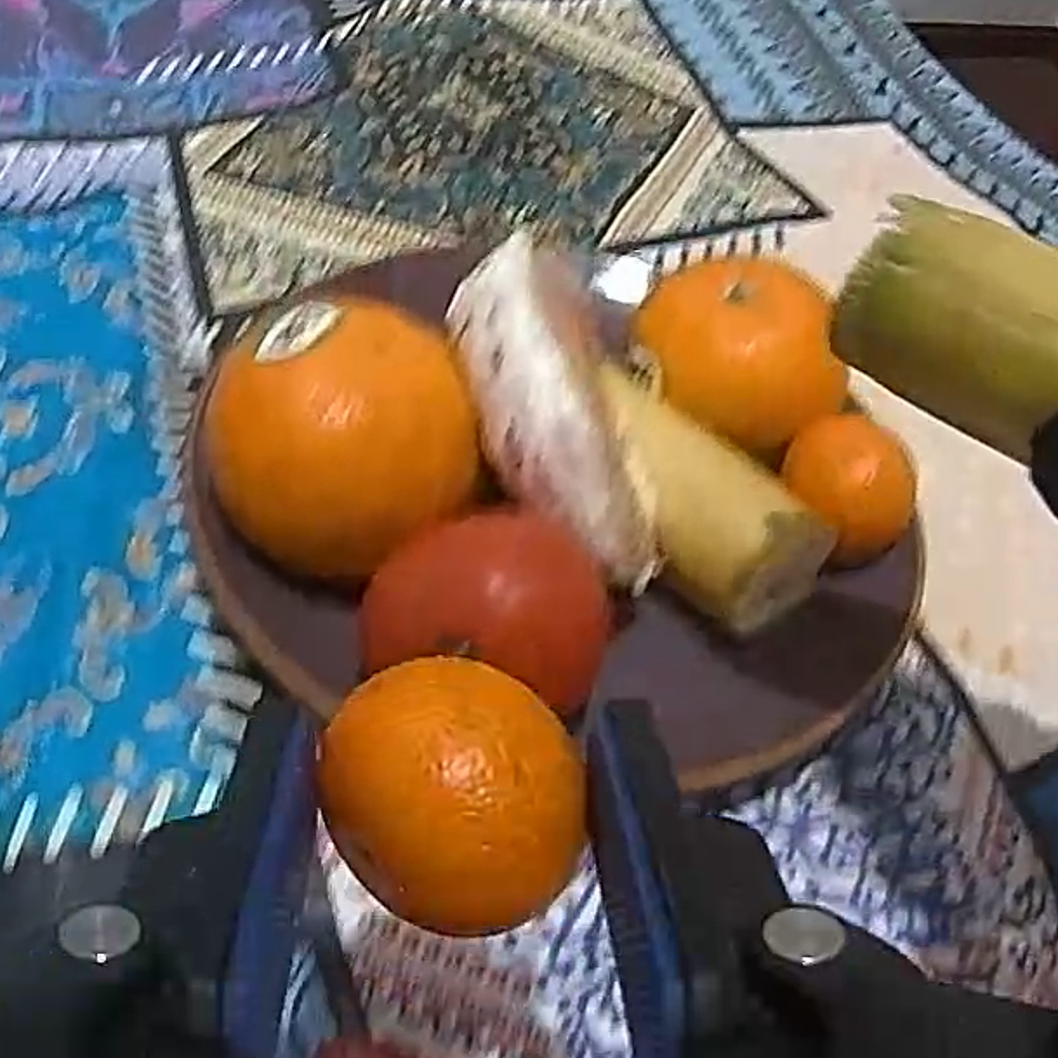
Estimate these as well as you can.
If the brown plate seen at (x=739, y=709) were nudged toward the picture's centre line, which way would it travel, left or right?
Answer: Left.
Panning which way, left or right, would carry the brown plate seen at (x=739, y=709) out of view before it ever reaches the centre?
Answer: Left.
